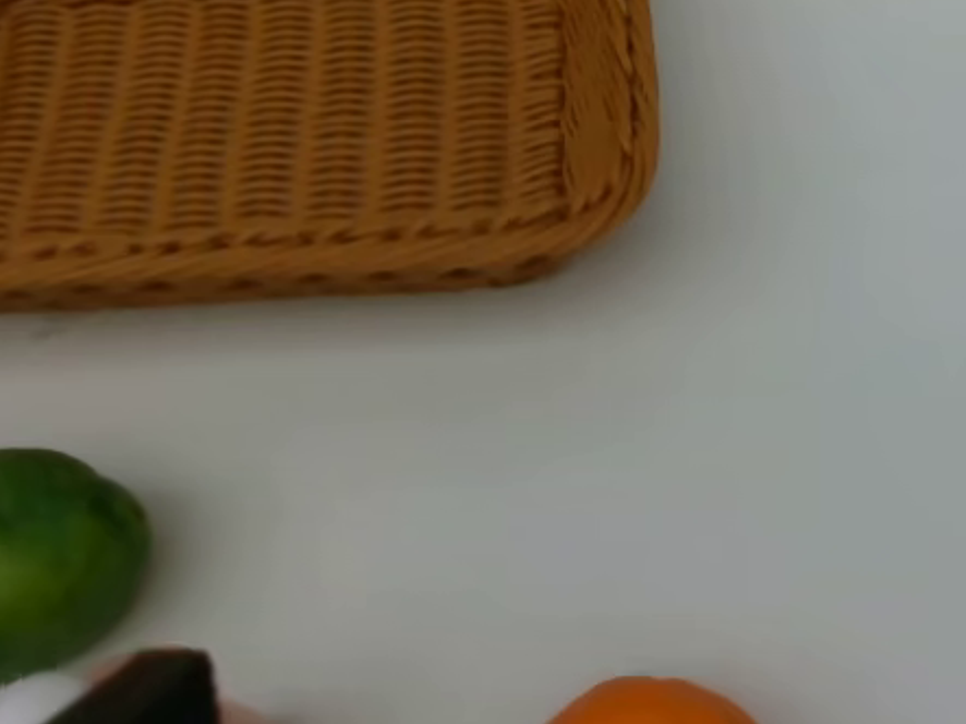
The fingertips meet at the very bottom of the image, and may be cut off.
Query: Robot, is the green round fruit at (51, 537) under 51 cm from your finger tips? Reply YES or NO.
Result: YES
